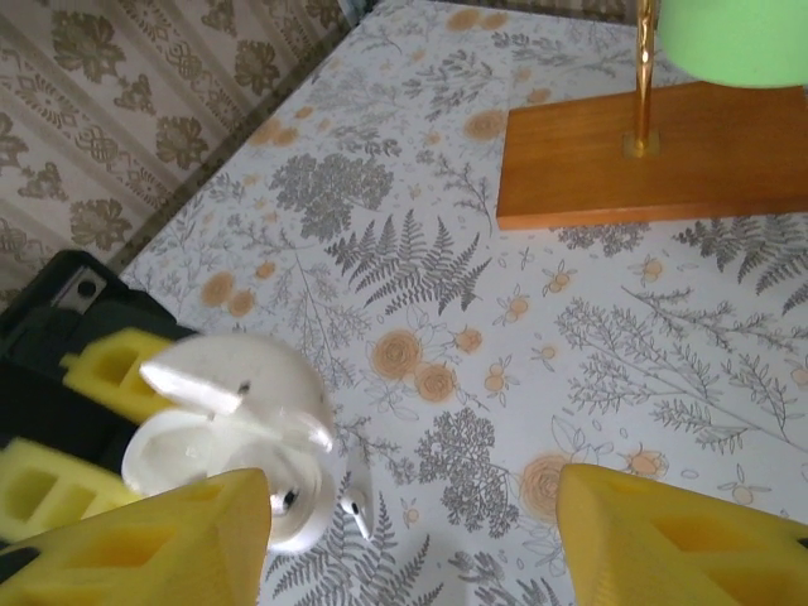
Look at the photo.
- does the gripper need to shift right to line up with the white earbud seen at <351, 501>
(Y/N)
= N
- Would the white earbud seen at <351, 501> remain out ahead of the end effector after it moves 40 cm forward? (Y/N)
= N
